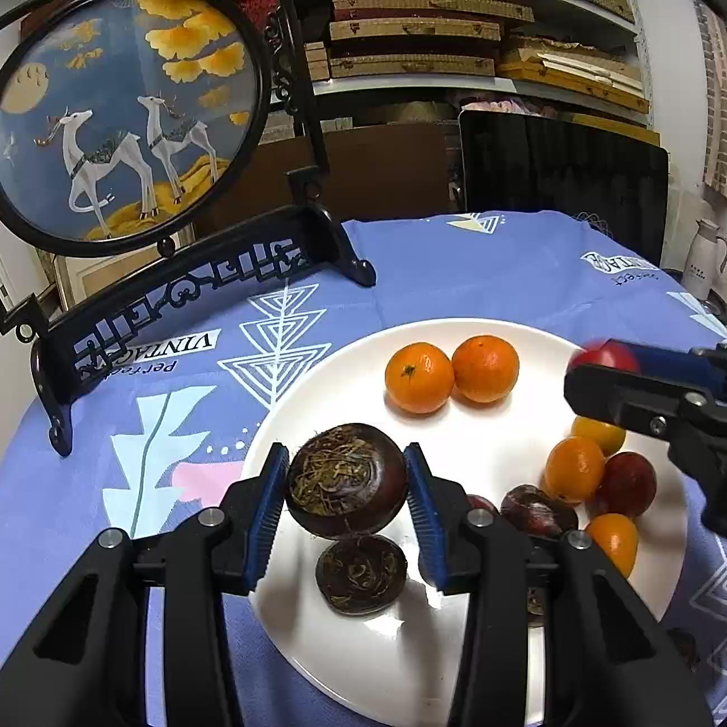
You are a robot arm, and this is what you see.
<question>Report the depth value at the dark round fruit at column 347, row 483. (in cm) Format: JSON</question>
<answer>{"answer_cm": 9.9}</answer>
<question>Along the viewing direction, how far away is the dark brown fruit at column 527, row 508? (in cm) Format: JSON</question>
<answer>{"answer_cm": 12.5}</answer>
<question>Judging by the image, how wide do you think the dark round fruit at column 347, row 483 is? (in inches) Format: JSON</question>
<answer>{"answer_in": 1.5}</answer>
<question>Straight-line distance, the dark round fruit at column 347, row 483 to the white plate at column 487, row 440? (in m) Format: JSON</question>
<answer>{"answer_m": 0.133}</answer>
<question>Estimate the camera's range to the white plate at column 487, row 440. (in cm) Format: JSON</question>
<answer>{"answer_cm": 19.8}</answer>
